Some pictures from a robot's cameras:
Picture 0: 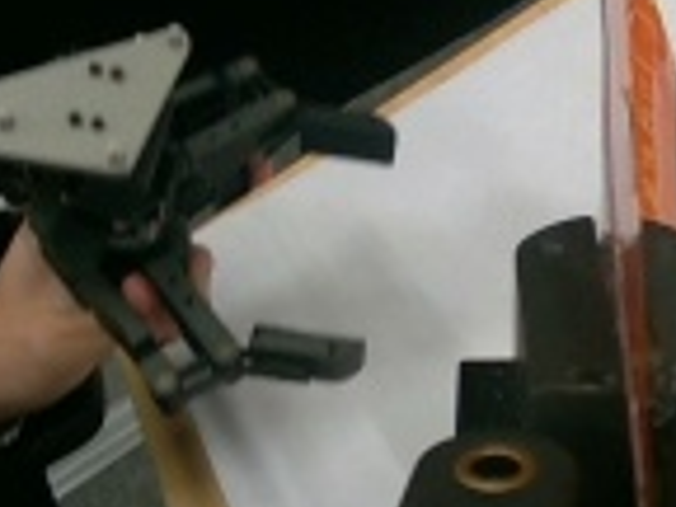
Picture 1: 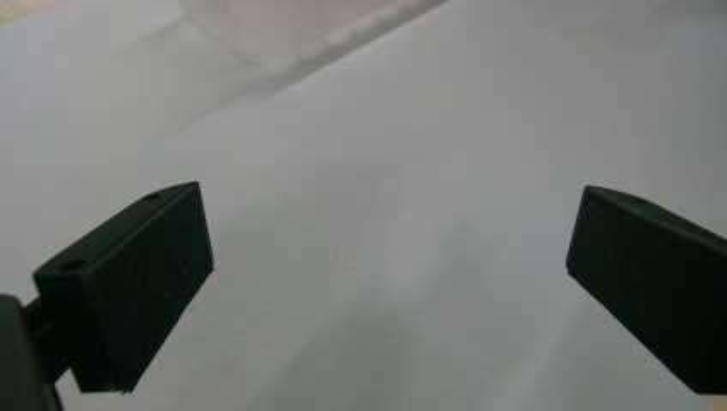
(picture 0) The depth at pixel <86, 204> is 378 millimetres.
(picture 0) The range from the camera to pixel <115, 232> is 382 millimetres.
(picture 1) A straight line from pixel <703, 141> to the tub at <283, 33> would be 248 millimetres long.
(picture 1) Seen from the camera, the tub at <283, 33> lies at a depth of 243 millimetres.
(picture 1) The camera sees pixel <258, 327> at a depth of 146 millimetres.
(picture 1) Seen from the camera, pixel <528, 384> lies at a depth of 129 millimetres.
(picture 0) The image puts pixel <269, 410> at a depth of 471 millimetres.
